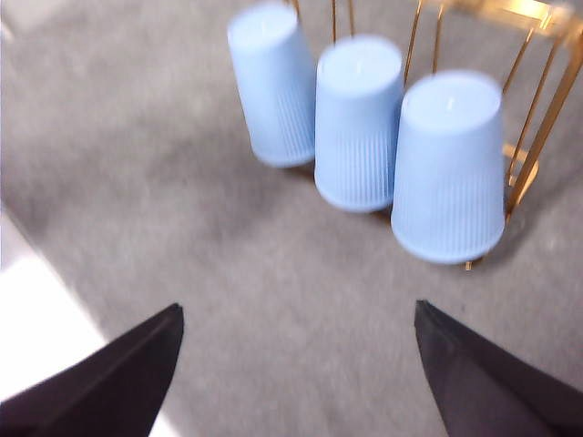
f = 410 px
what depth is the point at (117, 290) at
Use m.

About 0.393 meters.

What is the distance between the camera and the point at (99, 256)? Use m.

About 0.419 meters.

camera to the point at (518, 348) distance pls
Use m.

About 0.302 meters.

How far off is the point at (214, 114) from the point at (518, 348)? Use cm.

About 39.8 centimeters.

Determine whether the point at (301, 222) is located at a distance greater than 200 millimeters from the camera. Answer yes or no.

Yes.

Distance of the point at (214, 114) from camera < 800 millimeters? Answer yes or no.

Yes.

